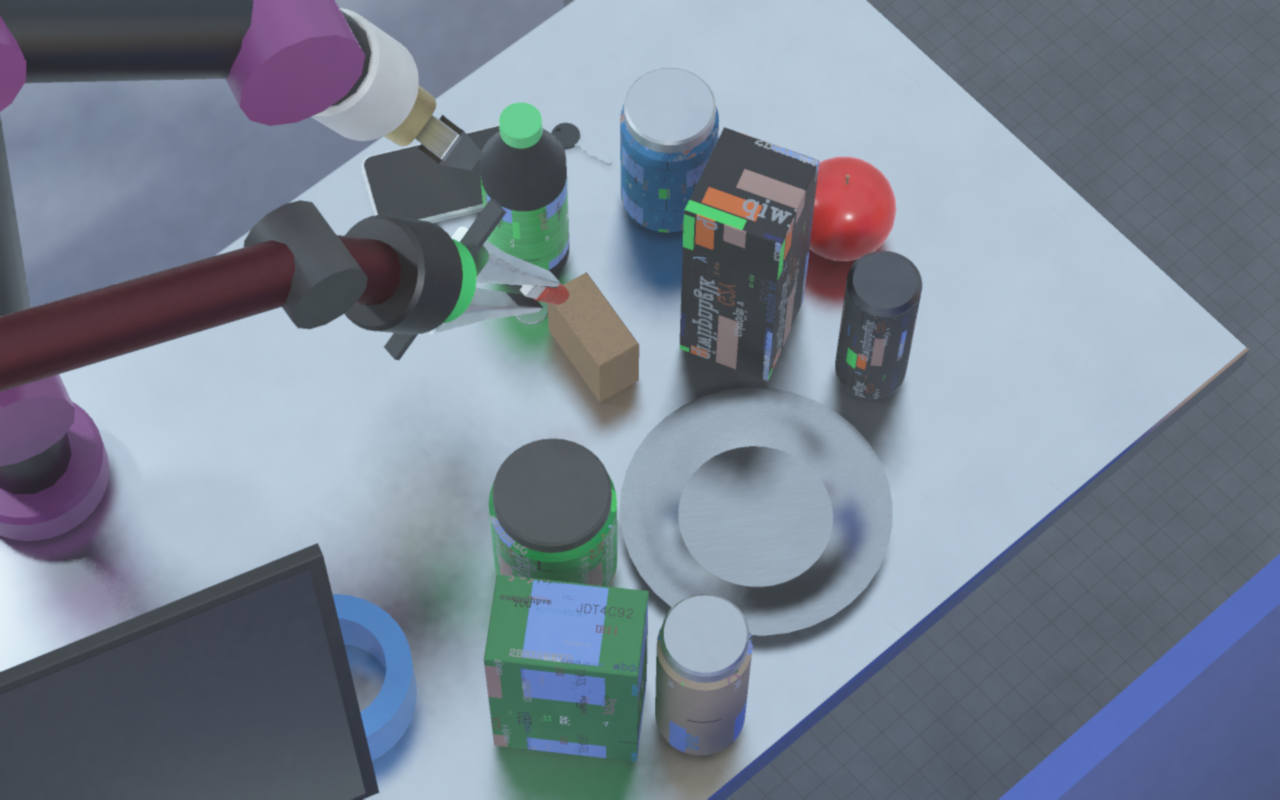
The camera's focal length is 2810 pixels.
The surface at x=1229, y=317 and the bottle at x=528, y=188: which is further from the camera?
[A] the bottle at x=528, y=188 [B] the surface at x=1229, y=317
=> [B] the surface at x=1229, y=317
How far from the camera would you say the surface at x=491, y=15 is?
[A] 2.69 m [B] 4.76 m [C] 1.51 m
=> [A] 2.69 m
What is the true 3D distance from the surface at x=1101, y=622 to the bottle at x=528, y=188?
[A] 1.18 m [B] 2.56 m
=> [A] 1.18 m
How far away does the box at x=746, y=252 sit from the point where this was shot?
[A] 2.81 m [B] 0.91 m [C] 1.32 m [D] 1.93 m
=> [D] 1.93 m
